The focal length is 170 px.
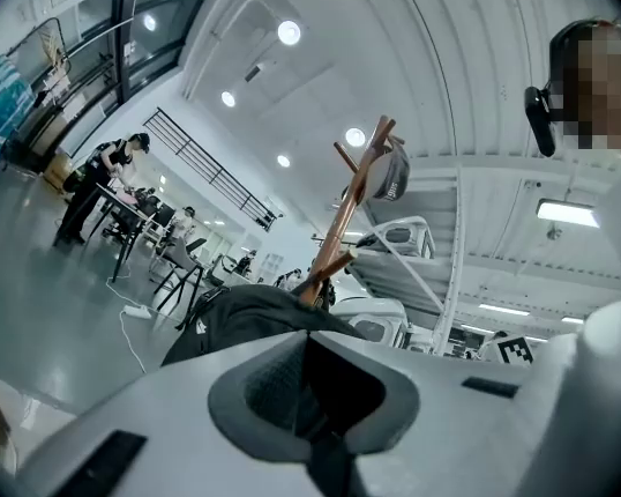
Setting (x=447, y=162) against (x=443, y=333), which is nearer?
(x=443, y=333)

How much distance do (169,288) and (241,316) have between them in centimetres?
284.0

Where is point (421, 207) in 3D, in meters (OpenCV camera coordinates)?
(0.658, -0.241, 0.922)

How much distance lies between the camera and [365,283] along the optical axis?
126.4 cm

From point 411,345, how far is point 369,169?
1479mm

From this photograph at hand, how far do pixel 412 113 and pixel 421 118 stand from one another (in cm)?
9.5

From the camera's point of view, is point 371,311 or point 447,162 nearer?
point 371,311

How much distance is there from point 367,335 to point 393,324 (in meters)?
0.109

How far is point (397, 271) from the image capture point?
82.1 centimetres

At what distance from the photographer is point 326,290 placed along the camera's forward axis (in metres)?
0.295

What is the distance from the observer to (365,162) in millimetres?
401

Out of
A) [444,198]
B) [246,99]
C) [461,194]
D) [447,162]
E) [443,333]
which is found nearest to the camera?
[443,333]

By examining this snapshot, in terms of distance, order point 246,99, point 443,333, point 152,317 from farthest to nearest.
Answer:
point 246,99 → point 152,317 → point 443,333

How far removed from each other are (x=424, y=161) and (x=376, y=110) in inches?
27.53

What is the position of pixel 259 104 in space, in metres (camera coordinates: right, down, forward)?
(-1.316, -3.788, 3.688)

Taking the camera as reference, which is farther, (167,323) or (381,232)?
(167,323)

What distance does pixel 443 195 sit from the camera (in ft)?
2.511

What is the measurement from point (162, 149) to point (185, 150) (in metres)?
0.697

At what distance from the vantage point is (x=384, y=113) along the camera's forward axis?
1.341 metres

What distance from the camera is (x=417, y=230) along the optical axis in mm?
699

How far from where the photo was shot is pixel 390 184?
1.266ft

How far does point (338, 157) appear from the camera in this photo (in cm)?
453.7

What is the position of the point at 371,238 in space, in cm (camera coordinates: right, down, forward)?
(30.9, -5.0, 86.3)
